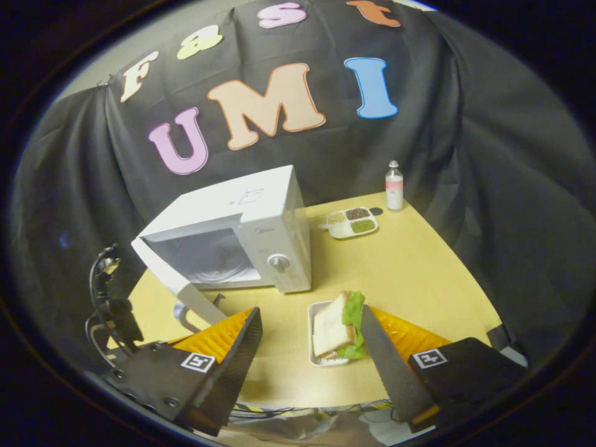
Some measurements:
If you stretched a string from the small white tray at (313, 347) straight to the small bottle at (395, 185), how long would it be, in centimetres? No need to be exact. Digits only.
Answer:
57
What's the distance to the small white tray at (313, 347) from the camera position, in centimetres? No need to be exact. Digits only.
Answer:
31
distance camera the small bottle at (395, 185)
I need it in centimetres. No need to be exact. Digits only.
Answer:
59
